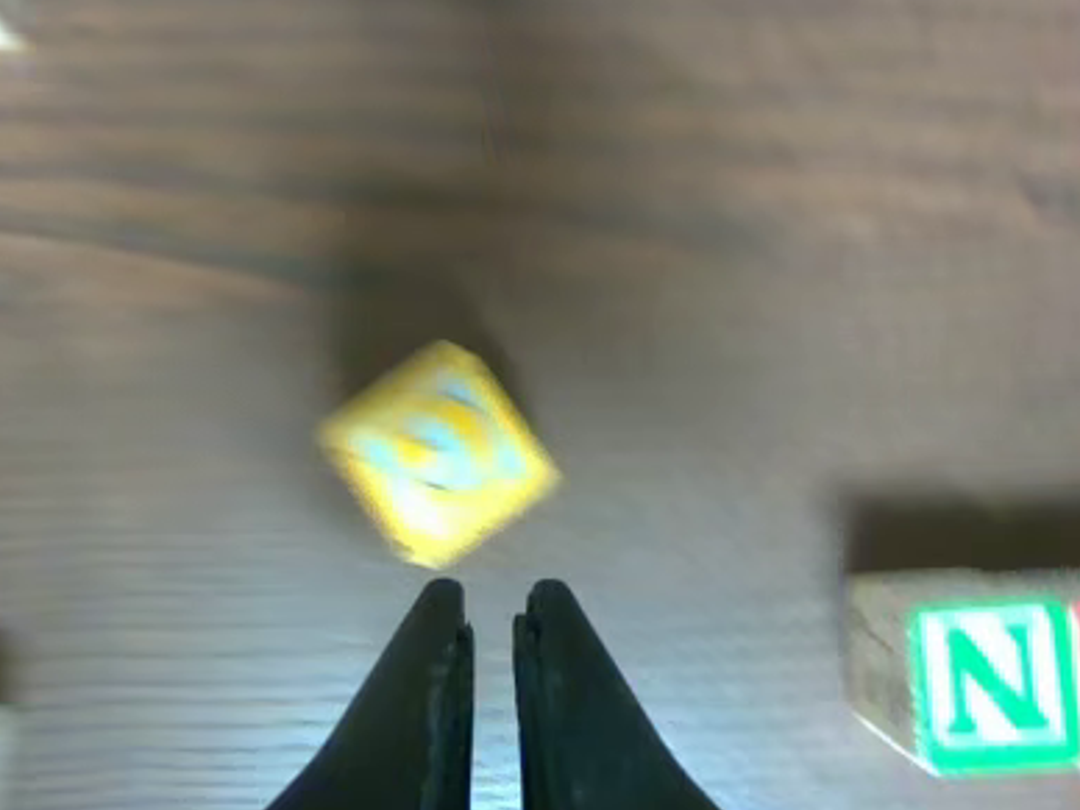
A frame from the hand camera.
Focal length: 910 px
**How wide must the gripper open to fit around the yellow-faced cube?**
It's about 32 millimeters across.

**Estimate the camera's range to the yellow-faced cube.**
Depth: 165 millimeters.

